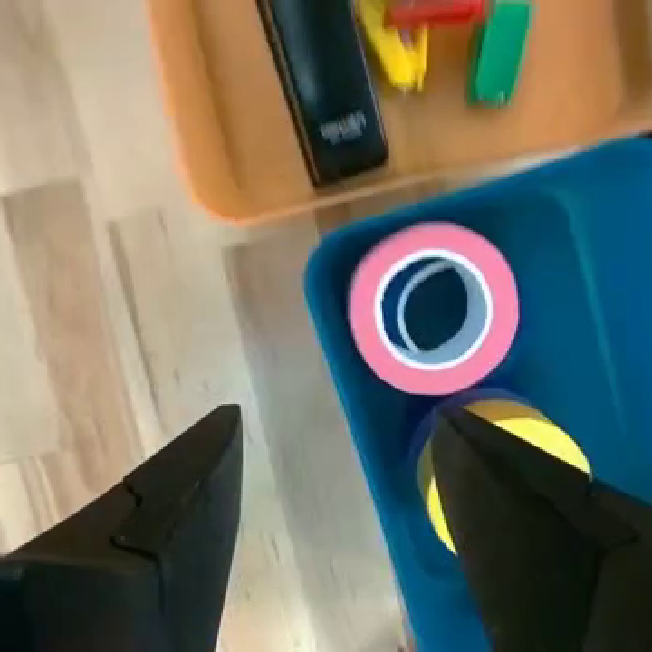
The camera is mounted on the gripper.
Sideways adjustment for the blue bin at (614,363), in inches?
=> 5.2 inches right
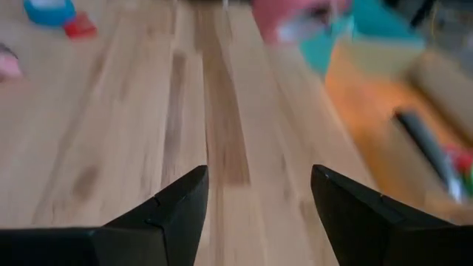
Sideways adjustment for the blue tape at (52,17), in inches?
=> 11.1 inches left
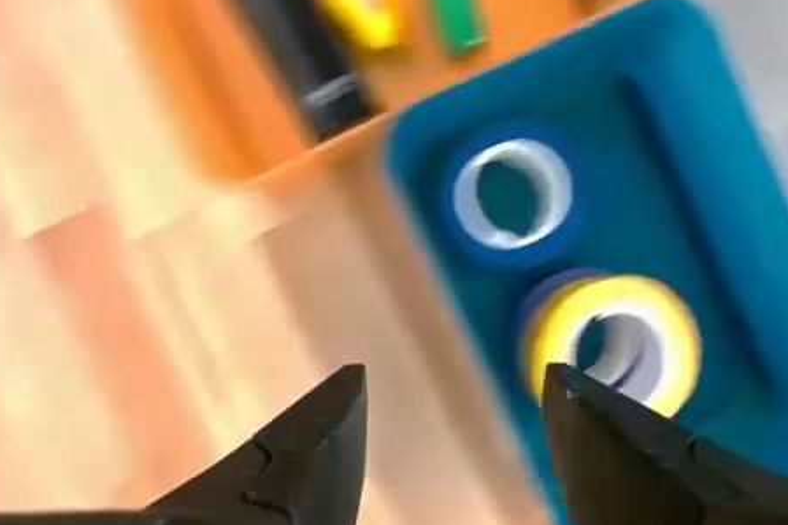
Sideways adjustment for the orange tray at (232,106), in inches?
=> 3.4 inches left
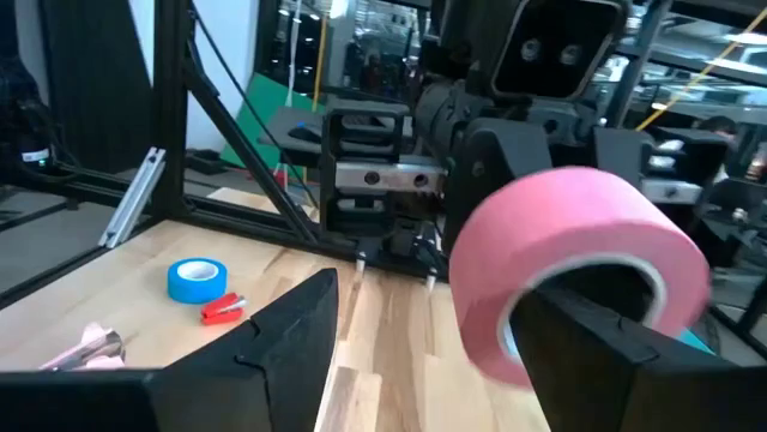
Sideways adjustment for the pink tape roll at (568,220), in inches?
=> 1.2 inches right
